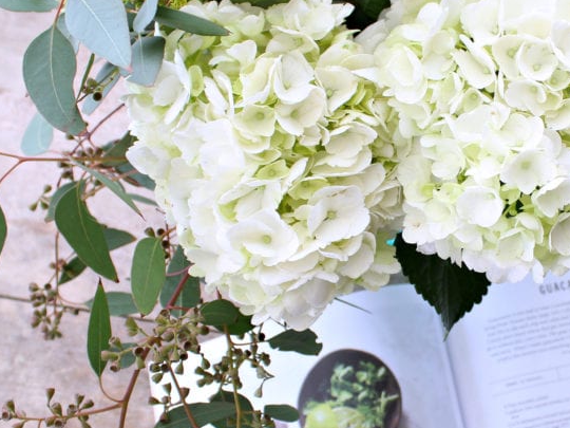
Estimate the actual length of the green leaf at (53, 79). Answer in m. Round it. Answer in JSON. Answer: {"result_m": 0.05}
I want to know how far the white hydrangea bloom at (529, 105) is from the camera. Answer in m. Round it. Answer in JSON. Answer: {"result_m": 0.60}
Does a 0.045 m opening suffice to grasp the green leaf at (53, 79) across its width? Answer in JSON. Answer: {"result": true}
